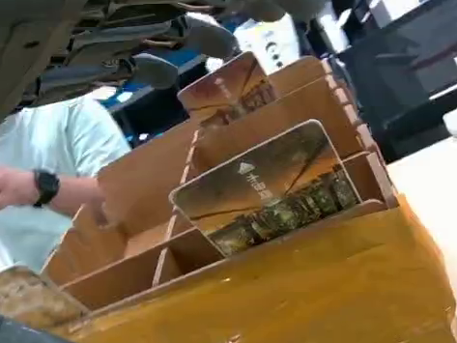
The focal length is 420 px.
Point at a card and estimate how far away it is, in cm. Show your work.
Position in the image: (282, 185)
Edge pixels: (199, 228), (339, 158)
Span in the image = √((339 - 199)² + (228 - 158)²) = 157 px
Real span ≈ 5.2 cm
Depth = focal length × real span / span in the image = 420 × 5.2 / 157 = 13.9 cm
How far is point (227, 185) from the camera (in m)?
0.135
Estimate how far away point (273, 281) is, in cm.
14.6
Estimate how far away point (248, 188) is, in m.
0.136
